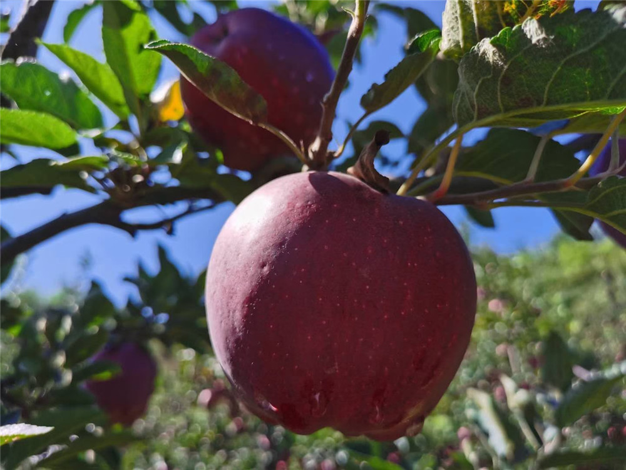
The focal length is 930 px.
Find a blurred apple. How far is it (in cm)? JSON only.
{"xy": [267, 74], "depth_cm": 36.6}
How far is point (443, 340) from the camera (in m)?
0.287
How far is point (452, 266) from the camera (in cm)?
29.1
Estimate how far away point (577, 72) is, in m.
0.271
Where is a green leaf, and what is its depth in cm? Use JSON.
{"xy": [515, 158], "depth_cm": 36.5}
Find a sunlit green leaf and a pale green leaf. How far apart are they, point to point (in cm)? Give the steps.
Sunlit green leaf: at (94, 77), depth ≈ 38.4 cm
Pale green leaf: at (215, 81), depth ≈ 30.3 cm
Difference in the image plane ≈ 6.0 cm
Depth difference = 38.4 - 30.3 = 8.1 cm
Distance = √(difference in the image plane² + depth difference²) = √(6.0² + 8.1²) = 10.1 cm
